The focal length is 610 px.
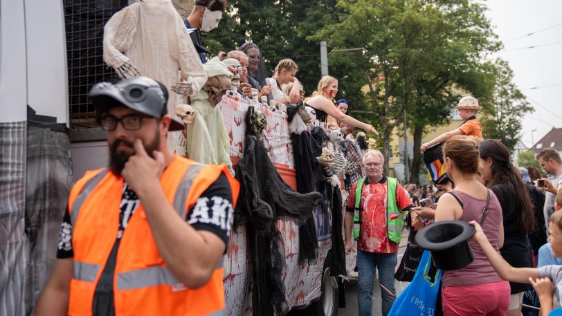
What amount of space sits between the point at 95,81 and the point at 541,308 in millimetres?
3495

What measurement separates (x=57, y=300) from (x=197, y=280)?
2.09 feet

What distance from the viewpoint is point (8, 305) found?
314cm

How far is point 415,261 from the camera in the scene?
6.07 metres

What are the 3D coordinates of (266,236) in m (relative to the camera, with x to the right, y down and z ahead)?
(-0.12, 0.66, 5.15)

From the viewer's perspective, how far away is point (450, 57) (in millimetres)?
32875

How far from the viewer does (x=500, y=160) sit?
5.30 meters

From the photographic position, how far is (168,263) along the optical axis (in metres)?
2.06

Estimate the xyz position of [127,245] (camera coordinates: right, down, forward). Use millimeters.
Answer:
(-552, 313, 2191)

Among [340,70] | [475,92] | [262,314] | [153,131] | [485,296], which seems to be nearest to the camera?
[153,131]

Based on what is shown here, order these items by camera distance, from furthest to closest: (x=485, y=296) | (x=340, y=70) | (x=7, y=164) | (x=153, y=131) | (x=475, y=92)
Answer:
(x=475, y=92) → (x=340, y=70) → (x=485, y=296) → (x=7, y=164) → (x=153, y=131)

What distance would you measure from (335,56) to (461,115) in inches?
865

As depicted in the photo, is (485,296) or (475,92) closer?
(485,296)

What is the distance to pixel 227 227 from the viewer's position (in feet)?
7.30

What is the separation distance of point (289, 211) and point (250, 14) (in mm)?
21549

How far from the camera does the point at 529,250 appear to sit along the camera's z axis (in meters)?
5.27

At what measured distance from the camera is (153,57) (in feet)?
13.8

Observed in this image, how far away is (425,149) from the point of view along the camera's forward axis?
6.82 meters

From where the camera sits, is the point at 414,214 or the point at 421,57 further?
the point at 421,57

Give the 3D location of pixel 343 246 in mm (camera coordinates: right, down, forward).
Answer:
(789, 1116, 7699)

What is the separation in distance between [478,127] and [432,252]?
360 centimetres

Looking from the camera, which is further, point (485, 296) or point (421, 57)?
point (421, 57)

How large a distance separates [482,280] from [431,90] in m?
33.8
